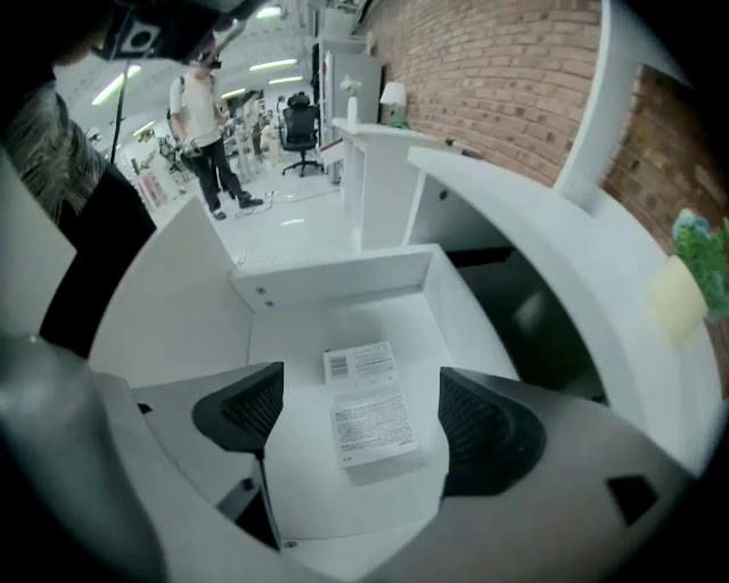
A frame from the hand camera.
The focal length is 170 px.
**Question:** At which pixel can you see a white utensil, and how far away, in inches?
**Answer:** No white utensil in view, so I can't say.

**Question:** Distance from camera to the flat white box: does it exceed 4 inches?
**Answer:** Yes.

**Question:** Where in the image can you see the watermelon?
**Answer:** The camera can't see the watermelon from here.

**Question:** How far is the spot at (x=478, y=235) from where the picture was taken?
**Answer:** 9.9 inches, roughly.

